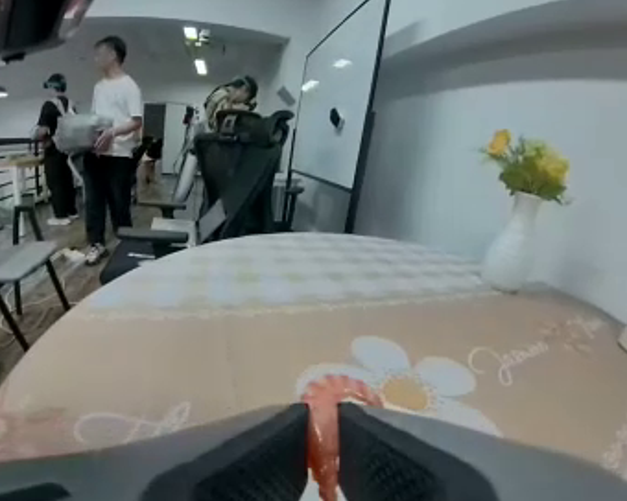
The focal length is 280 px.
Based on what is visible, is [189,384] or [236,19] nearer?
[189,384]

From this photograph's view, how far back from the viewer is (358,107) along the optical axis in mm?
1085

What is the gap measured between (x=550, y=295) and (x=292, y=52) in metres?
3.023

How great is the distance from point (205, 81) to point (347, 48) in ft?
16.987

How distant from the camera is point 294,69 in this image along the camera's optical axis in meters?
2.572

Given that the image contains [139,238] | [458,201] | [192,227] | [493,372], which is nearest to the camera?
[493,372]

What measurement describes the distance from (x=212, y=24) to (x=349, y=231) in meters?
2.758

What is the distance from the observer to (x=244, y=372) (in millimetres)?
223

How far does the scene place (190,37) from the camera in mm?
4406

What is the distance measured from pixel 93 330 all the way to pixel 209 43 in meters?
6.393

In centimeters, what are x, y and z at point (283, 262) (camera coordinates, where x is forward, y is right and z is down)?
(49.0, -5.4, 2.1)

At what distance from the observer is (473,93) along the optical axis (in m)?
0.893

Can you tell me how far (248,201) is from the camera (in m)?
1.068

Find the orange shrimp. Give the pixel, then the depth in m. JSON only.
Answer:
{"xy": [319, 455], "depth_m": 0.093}

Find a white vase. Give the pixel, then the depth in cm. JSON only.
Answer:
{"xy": [513, 249], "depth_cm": 48.5}

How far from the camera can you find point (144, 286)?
1.099 ft

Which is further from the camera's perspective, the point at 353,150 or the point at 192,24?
the point at 192,24

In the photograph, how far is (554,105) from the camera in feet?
1.973

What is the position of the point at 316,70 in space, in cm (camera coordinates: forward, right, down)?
(169.5, 1.3, -119.8)
